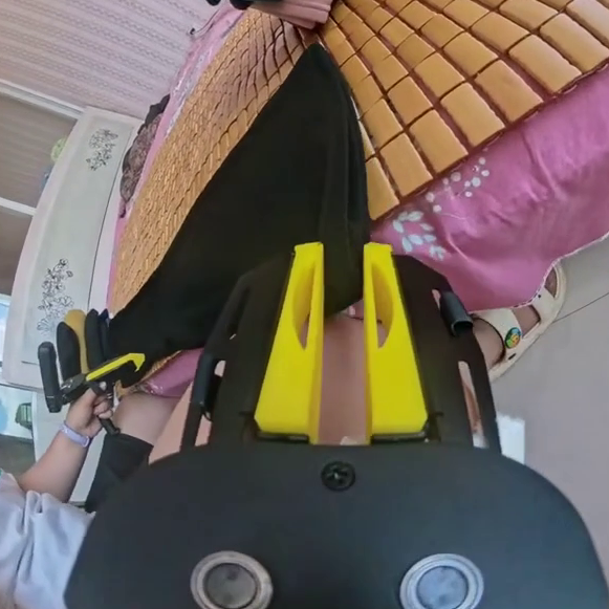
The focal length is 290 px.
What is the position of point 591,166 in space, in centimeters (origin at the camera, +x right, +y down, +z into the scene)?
(18.7, -8.1, 11.7)

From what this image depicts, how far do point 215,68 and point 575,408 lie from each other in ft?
4.297

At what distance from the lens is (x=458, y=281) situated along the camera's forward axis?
0.223 metres

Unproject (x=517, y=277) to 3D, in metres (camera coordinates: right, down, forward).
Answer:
(0.207, -0.019, 0.239)

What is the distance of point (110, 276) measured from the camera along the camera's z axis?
164.7 cm

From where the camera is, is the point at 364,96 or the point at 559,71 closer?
the point at 559,71

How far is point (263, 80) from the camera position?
376 mm

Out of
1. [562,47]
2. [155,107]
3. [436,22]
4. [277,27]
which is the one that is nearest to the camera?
[562,47]

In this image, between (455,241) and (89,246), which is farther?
(89,246)

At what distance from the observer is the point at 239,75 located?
48.5 cm

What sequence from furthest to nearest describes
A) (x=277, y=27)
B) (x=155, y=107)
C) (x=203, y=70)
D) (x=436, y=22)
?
(x=155, y=107), (x=203, y=70), (x=277, y=27), (x=436, y=22)

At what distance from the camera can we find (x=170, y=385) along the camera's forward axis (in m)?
0.642

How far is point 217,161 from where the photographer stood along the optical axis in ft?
1.479

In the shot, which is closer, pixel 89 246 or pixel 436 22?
pixel 436 22

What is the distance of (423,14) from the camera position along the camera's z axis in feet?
0.514

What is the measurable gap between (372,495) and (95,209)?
234.8cm

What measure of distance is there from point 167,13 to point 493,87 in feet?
8.452

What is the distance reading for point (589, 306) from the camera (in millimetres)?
446

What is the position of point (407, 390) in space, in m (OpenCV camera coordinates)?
(0.024, 0.022, 0.068)

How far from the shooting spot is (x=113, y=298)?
1.419 metres

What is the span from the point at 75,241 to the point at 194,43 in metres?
1.569

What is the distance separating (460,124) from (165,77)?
9.037 ft

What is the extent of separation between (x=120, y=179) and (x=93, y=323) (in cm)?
138.4
